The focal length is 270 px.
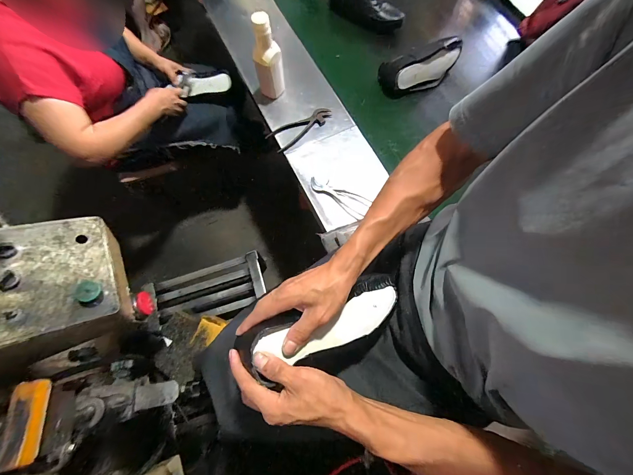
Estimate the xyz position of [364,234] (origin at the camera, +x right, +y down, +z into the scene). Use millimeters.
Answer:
(64, -4, 363)

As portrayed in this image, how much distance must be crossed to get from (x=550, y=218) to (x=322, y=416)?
11.63 inches

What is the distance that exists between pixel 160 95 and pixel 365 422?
1006mm

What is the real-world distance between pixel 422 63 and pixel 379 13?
262 millimetres

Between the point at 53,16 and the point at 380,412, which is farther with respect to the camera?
the point at 53,16

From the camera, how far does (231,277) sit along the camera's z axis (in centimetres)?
109.3

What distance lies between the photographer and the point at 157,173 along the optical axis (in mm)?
1069

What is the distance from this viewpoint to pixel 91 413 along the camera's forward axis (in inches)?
15.99

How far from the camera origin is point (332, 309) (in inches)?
13.62

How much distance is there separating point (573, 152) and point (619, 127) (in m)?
0.028

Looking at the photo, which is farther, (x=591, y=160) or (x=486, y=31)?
(x=486, y=31)

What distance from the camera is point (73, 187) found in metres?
1.047

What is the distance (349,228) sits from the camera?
643mm

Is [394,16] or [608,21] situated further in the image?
[394,16]

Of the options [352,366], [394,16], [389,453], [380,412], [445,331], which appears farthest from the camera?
[394,16]

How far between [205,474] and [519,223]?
4.122ft

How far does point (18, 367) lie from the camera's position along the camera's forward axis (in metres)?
0.783

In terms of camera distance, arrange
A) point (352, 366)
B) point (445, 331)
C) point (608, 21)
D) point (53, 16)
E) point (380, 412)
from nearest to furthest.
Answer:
point (608, 21) < point (380, 412) < point (445, 331) < point (352, 366) < point (53, 16)

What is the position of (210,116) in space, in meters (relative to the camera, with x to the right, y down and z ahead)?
(-0.387, -0.441, 0.988)

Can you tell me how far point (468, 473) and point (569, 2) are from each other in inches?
49.32

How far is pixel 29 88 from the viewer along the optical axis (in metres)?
0.611

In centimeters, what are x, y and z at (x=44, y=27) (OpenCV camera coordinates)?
(-150.8, -116.3, 150.6)

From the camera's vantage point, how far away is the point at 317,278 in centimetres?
35.1
